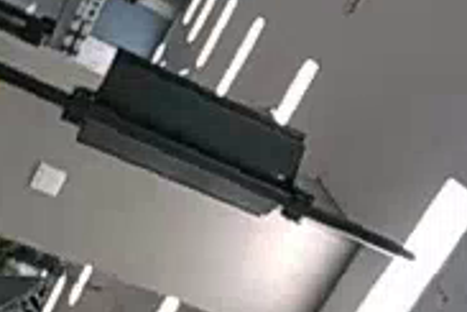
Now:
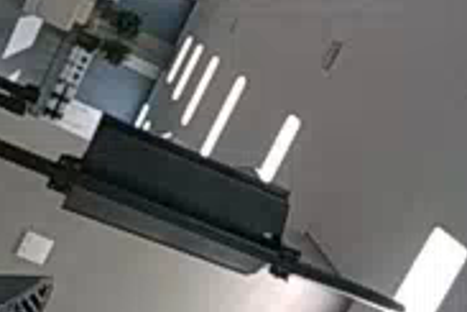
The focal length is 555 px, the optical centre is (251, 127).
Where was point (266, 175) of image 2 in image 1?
[282, 117]
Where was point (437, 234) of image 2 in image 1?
[451, 185]
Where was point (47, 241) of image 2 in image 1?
[60, 174]
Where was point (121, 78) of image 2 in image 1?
[137, 15]
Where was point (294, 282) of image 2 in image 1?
[305, 225]
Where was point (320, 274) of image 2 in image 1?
[331, 218]
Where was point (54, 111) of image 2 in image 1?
[70, 48]
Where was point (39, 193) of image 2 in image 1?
[53, 124]
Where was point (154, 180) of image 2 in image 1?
[169, 117]
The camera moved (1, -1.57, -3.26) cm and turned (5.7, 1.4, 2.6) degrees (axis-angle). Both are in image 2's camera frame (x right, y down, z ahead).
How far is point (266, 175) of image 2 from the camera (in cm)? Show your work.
Match in image 1: (282, 117)
Lens distortion: small
Without the rotation = (282, 117) rotated by (-5.7, -1.4, -2.6) degrees = (269, 171)
Disparity in y = 171 - 175 = -4 px, too small to triangulate
Estimated depth ≈ 461.1 cm
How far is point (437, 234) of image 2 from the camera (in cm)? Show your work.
Match in image 1: (451, 185)
Lens distortion: small
Without the rotation = (451, 185) rotated by (-5.7, -1.4, -2.6) degrees = (442, 232)
Disparity in x = 442 - 437 = 5 px, too small to triangulate
Estimated depth ≈ 243.9 cm
